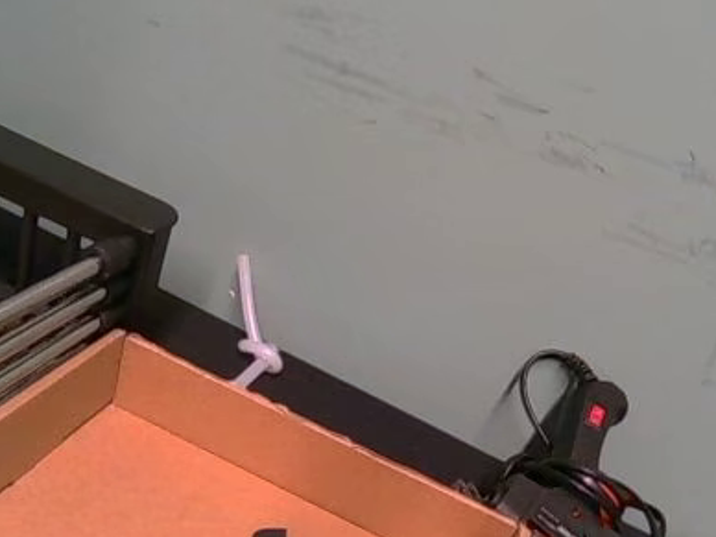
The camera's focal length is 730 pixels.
### i need the depth for the spot at [395, 63]
(Unit: m) Reply in plain English.
It's about 0.358 meters away.

### Any idea how far the spot at [229, 499] is from the spot at [47, 364], in m? Reply in plain English.
My estimate is 0.093 meters.

### What distance is the spot at [47, 364] from the camera at, in m? Reply in plain English.
Depth: 0.296 meters.

### Can you tell how far the spot at [229, 499] is from the camera, in m? Reply in plain English.
0.310 meters or so.

### Camera distance of the spot at [393, 261], in m? Reply in plain English.
Its depth is about 0.389 meters.

### Please tell me the depth of the spot at [310, 358] as seen from the camera. (Unit: m) Reply in plain English.
The depth is 0.425 meters.

### depth from camera for the spot at [622, 360]
(Unit: m) Reply in plain English.
0.360 meters from the camera.

